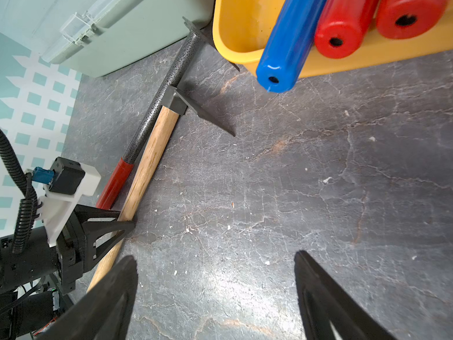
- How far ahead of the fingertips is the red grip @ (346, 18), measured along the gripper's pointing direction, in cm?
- Still 5.8 centimetres.
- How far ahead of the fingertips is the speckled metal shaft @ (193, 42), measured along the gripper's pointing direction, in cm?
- Still 28.0 centimetres.
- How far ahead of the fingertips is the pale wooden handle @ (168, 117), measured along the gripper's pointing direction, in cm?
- Still 22.9 centimetres.
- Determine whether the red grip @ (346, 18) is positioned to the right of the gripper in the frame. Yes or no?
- Yes
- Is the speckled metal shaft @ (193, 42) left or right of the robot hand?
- Left for the speckled metal shaft @ (193, 42).
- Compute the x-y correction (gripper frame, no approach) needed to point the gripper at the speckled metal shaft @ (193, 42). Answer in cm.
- The gripper should go 3.3 centimetres left and 10.4 centimetres up.
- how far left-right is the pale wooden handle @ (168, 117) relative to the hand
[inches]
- Best guess: 2.8 inches left.
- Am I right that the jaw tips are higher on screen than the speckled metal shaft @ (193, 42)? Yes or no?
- No.
